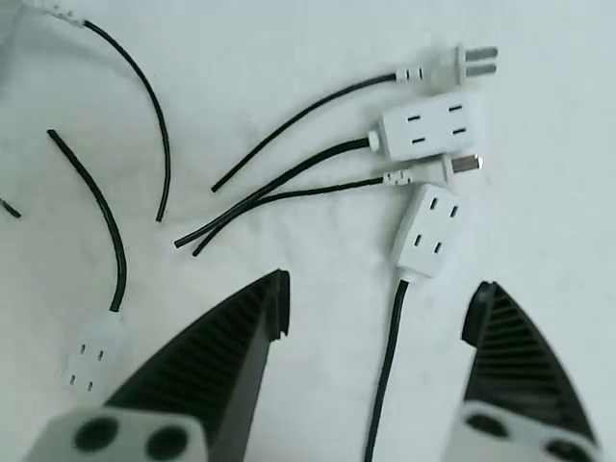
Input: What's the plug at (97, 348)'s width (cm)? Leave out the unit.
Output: 3.1
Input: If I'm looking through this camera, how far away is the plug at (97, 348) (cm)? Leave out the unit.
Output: 29.2
